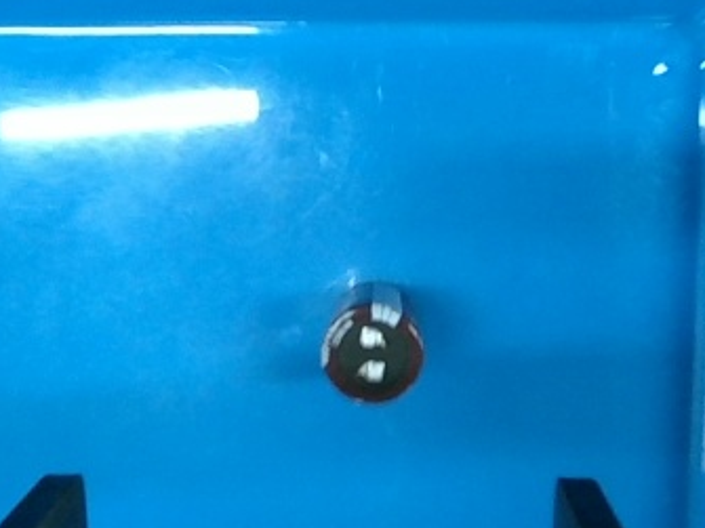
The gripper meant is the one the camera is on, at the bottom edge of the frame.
Question: Is the blue tray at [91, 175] leftwards compared to the claw?
Answer: Yes.

Question: How much more must the gripper move forward for its fingers to be level with the blue tray? No need to be exact.
Answer: 13 cm.

